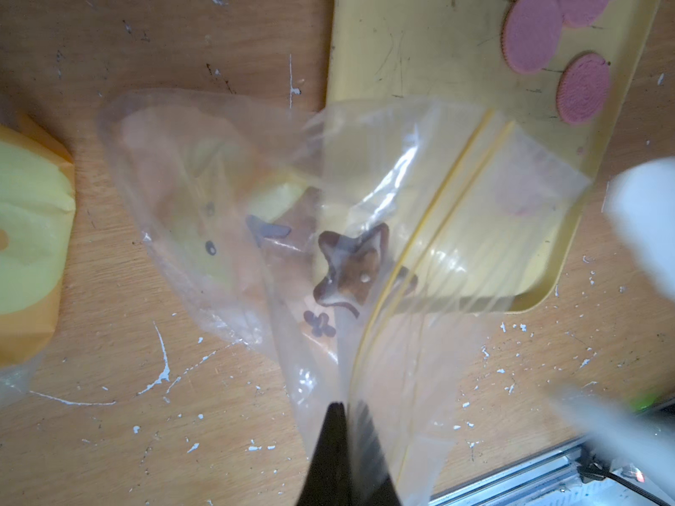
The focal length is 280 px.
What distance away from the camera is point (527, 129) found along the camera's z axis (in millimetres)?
212

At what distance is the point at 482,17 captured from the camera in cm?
18.0

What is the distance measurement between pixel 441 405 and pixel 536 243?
172 mm

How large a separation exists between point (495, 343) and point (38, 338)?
35.4cm

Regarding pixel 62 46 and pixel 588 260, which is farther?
pixel 588 260

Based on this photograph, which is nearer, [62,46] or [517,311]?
[62,46]

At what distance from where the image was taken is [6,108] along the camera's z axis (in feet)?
0.47

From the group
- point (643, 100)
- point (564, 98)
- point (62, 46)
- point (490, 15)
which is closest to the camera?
point (62, 46)

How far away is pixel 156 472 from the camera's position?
234 mm

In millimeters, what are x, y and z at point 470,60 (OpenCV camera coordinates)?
(88, -118, 187)

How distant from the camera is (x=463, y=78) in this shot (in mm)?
189

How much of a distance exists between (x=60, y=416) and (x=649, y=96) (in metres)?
0.51

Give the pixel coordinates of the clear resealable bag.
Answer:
[433, 209]

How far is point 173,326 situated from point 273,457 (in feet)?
0.50

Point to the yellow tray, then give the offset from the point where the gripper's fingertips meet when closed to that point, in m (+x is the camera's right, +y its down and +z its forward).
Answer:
[422,57], offset (0.052, -0.166, 0.084)

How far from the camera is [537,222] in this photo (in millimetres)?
231

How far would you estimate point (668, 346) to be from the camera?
362mm

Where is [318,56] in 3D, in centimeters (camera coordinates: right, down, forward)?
(-1.1, -10.8, 16.8)

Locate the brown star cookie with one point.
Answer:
(355, 266)

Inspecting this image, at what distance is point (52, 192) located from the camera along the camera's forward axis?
14.6 centimetres
